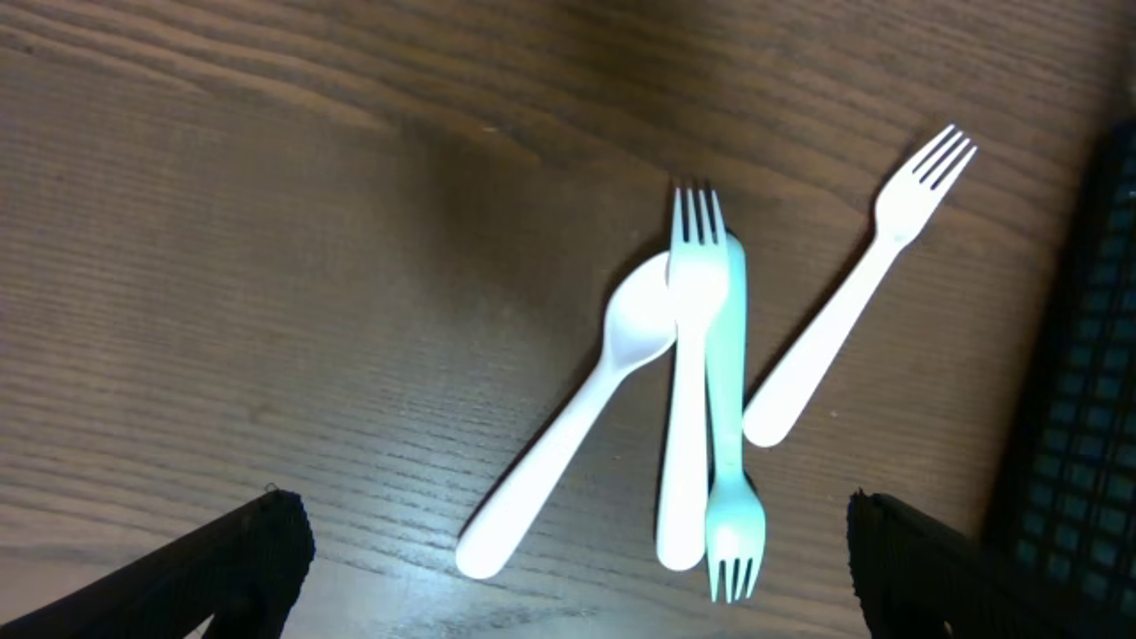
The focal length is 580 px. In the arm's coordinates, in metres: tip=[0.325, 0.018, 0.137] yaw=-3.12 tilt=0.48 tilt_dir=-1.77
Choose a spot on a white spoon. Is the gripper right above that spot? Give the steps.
White spoon: pixel (641, 316)
Spot straight below the gripper: (528, 404)
Gap right in the image ≈ 0.046 m
Gap up in the image ≈ 0.037 m
Image right, in the arm's axes = (cos(yaw), sin(yaw)) = (cos(-3.12), sin(-3.12)) = (-1.000, -0.022)
Image up, in the arm's axes = (-sin(yaw), cos(yaw)) = (0.022, -1.000)
Move = gap right × image right + gap up × image up = 0.046 × (-1.000, -0.022) + 0.037 × (0.022, -1.000) = (-0.045, -0.038) m
New position = tip + move = (0.325, 0.018) + (-0.045, -0.038) = (0.280, -0.020) m
Length of the move = √((-0.045)² + (-0.038)²) = 0.059 m
Lined up (within 0.02 m)? 0.059 ≥ 0.02, so no
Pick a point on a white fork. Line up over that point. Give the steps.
White fork: pixel (916, 187)
Spot straight below the gripper: (528, 404)
Gap right in the image ≈ 0.170 m
Gap up in the image ≈ 0.096 m
Image right, in the arm's axes = (cos(yaw), sin(yaw)) = (cos(-3.12), sin(-3.12)) = (-1.000, -0.022)
Image up, in the arm's axes = (-sin(yaw), cos(yaw)) = (0.022, -1.000)
Move = gap right × image right + gap up × image up = 0.170 × (-1.000, -0.022) + 0.096 × (0.022, -1.000) = (-0.168, -0.100) m
New position = tip + move = (0.325, 0.018) + (-0.168, -0.100) = (0.157, -0.082) m
Length of the move = √((-0.168)² + (-0.100)²) = 0.196 m
Lined up to begin with (within 0.02 m)? 0.196 ≥ 0.02, so no
